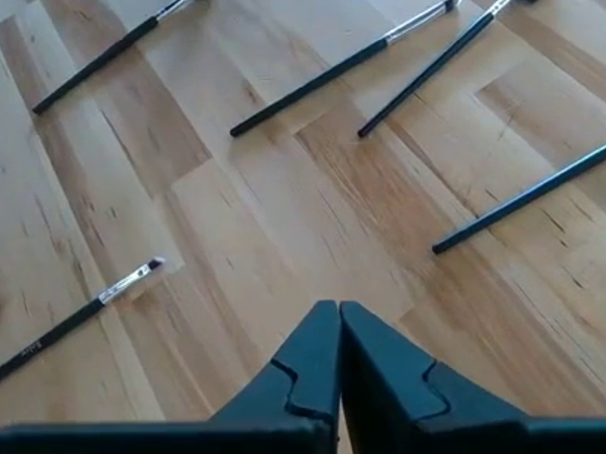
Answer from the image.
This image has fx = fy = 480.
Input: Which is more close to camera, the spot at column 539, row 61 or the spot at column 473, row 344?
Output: The spot at column 473, row 344
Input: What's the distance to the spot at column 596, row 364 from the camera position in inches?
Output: Roughly 7.7 inches
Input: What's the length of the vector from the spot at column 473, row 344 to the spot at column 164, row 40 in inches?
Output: Roughly 10.8 inches
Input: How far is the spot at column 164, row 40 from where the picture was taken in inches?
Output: Roughly 12.9 inches
